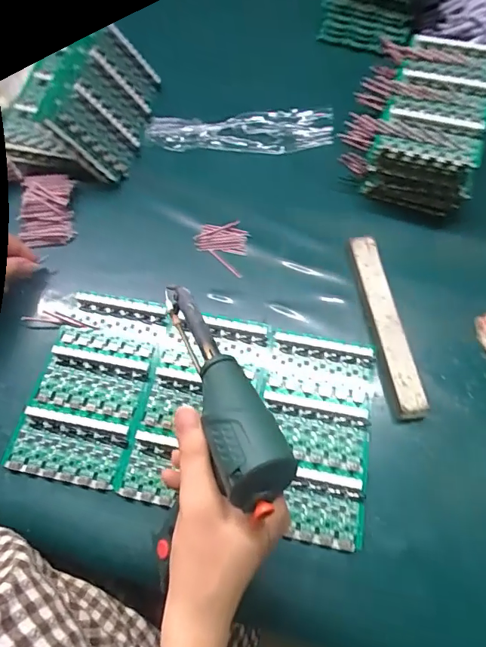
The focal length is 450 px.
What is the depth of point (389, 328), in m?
0.453
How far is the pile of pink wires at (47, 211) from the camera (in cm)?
53.8
